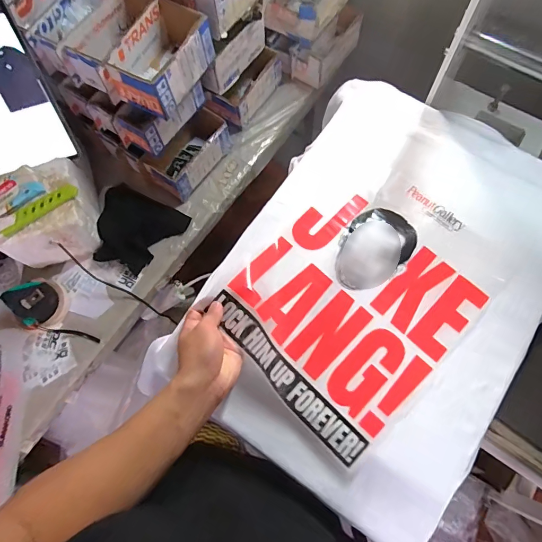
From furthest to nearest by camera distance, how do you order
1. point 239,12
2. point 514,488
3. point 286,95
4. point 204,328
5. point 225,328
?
point 514,488
point 286,95
point 239,12
point 225,328
point 204,328

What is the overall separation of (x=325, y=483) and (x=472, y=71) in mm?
792

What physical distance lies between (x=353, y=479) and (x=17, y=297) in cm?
60.0

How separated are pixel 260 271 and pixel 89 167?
44.4 cm

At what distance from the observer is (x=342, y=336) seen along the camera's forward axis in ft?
1.675

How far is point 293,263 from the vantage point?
546 millimetres

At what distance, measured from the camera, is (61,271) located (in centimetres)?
70.2

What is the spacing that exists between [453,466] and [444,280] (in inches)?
9.25

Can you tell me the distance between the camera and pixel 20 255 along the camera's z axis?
0.632 meters

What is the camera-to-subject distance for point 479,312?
1.673 feet

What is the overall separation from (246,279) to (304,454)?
23.6cm

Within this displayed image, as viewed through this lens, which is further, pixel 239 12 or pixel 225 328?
pixel 239 12

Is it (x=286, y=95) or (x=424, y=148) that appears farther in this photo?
(x=286, y=95)

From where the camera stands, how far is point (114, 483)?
1.197 ft

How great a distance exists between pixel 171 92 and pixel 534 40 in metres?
0.779

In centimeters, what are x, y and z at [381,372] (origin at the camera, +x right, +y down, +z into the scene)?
(14.3, 13.2, 49.3)

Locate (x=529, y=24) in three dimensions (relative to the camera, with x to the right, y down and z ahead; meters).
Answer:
(0.541, -0.516, 0.793)

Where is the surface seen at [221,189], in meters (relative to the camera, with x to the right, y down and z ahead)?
(-0.096, -0.160, 0.740)

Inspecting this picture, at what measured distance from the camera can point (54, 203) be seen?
1.997ft

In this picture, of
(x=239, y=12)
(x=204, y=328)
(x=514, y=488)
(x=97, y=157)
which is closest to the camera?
(x=204, y=328)

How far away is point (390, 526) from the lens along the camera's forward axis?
1.473 feet

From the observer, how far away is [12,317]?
2.129 ft

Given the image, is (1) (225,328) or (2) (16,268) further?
(2) (16,268)
